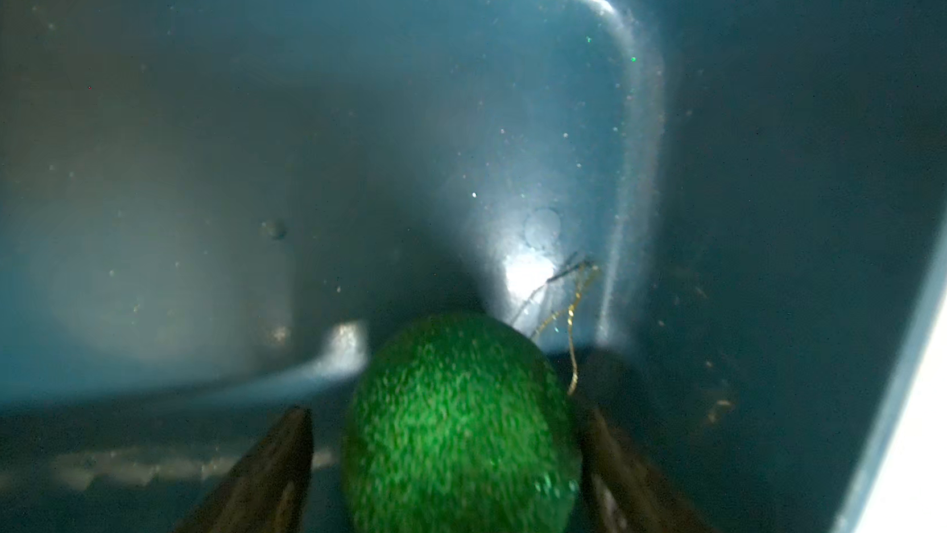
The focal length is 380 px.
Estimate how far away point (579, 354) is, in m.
0.129
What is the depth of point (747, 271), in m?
0.091
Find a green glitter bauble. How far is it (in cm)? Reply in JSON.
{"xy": [462, 456], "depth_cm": 7.5}
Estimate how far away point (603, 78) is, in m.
0.110
